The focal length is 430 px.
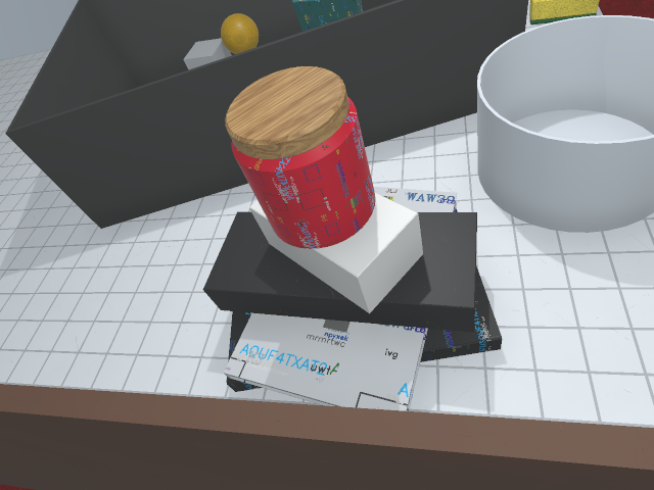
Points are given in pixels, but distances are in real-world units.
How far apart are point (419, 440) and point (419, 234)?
15.7 cm

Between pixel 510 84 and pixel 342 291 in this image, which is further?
pixel 510 84

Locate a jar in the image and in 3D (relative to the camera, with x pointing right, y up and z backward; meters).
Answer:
(304, 155), at (-0.014, 0.053, -0.258)

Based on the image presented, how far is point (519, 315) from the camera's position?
39.1 centimetres

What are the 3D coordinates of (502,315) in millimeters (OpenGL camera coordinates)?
(160, -65, -395)

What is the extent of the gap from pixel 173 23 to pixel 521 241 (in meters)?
0.72

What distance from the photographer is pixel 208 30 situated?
0.81 meters

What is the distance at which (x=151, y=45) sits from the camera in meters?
0.82

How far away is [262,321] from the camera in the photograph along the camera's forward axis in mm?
413

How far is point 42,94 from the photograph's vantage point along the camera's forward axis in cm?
56.7

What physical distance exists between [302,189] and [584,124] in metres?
0.41

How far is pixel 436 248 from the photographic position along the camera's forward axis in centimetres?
36.6

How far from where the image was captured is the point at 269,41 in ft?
2.79

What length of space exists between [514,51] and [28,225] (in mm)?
716

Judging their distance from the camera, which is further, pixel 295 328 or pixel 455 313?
pixel 295 328

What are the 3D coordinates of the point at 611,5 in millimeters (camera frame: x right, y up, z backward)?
(1262, 1062, -1921)

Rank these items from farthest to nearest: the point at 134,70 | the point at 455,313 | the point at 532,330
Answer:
1. the point at 134,70
2. the point at 532,330
3. the point at 455,313

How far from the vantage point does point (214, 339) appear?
45.6 cm
